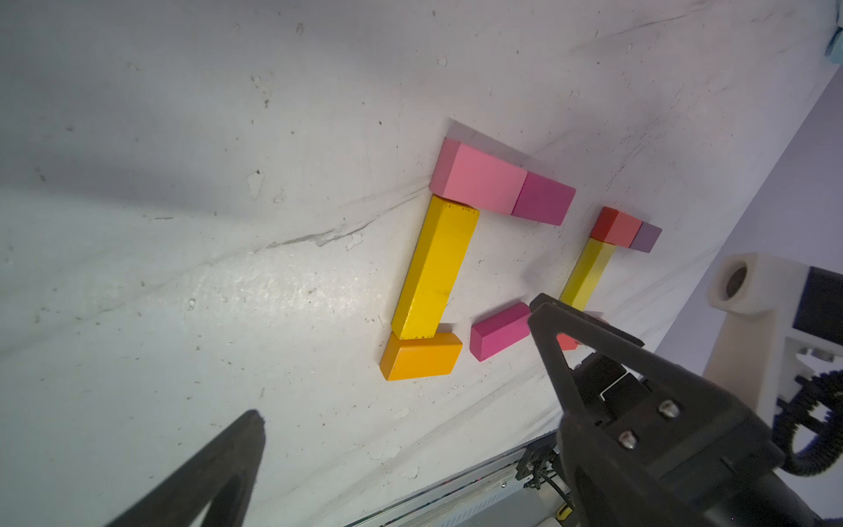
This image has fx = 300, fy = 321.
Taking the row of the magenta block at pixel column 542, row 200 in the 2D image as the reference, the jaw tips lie below it.
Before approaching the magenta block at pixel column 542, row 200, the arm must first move 9.1 cm right and 2.8 cm up.
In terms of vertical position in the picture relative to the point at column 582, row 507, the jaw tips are further up.
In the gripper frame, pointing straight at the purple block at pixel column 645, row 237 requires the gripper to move down.
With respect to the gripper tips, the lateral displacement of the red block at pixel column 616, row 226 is 19.1 cm right.
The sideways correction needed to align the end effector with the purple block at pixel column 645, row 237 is 25.3 cm right.
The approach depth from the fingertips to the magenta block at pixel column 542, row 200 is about 14.2 cm.
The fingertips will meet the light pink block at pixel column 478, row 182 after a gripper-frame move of 3.8 cm right, 4.7 cm up and 11.1 cm forward.
